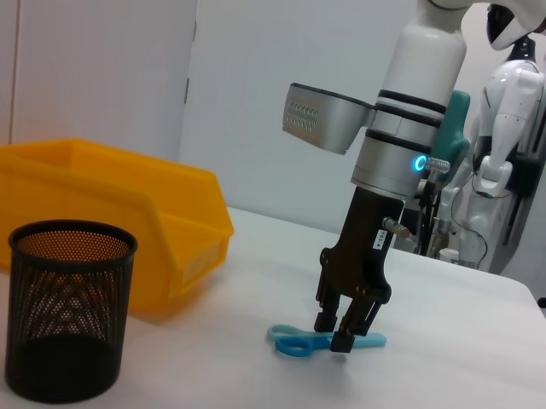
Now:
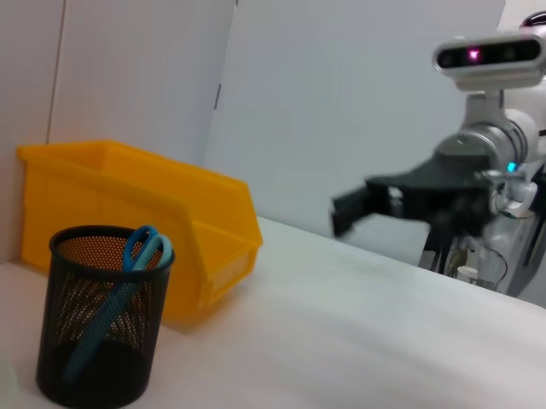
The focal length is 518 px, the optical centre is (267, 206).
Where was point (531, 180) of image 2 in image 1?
[506, 159]
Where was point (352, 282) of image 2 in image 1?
hidden
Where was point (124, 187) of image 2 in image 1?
[88, 182]
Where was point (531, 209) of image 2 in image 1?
[507, 188]
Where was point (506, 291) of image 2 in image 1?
[488, 270]
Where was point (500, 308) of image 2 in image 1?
[473, 284]
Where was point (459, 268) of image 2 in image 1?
[441, 251]
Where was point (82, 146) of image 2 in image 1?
[46, 145]
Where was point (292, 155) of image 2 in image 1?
[264, 145]
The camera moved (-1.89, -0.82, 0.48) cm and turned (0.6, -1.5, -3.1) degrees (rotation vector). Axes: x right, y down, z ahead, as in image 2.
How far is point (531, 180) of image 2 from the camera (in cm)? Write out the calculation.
Same point in image 1: (506, 159)
Lens distortion: small
Without the rotation = (506, 159) rotated by (-0.6, 1.5, 3.1) degrees = (525, 177)
Disparity in x = 525 - 531 = -6 px, too small to triangulate
Depth by eye: about 181.6 cm
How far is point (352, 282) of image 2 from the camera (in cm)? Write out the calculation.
Same point in image 1: hidden, so can't triangulate
Depth by eye: about 69.2 cm
